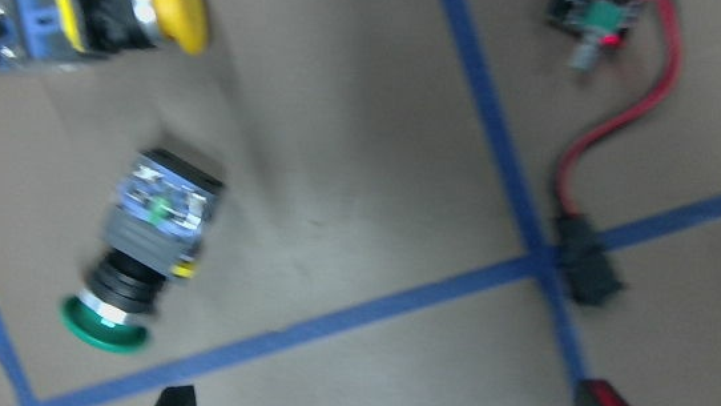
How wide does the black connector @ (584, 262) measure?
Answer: roughly 2.0 cm
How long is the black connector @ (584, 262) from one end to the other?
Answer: roughly 4.3 cm
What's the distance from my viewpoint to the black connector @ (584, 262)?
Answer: roughly 27.0 cm
